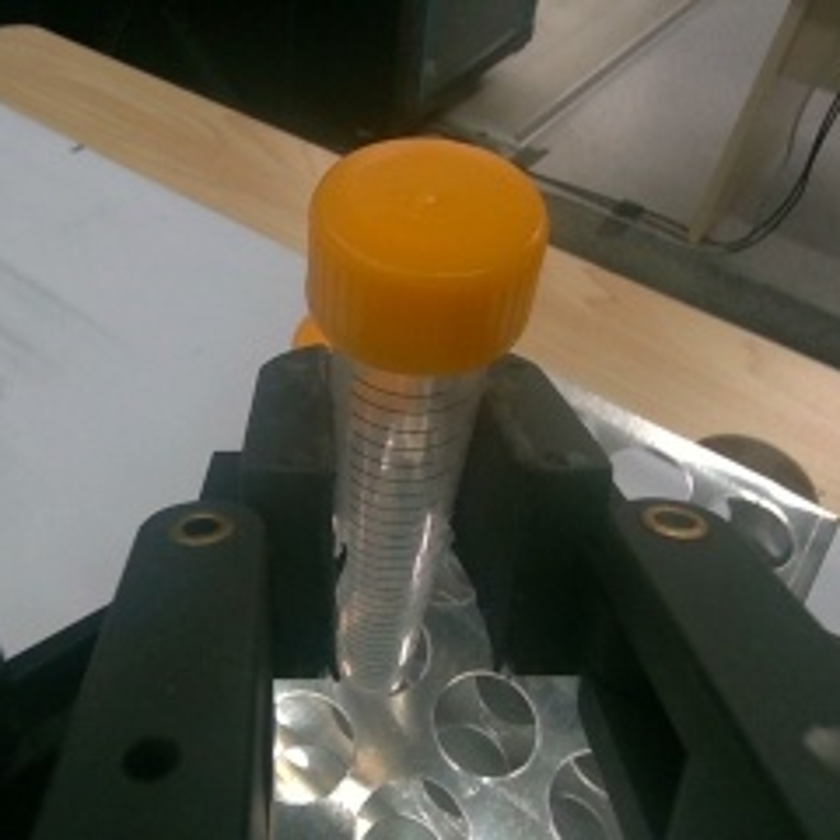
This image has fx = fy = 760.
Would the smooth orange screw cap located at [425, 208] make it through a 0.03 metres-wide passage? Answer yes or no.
Yes.
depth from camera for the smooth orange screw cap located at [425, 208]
6.4 centimetres.
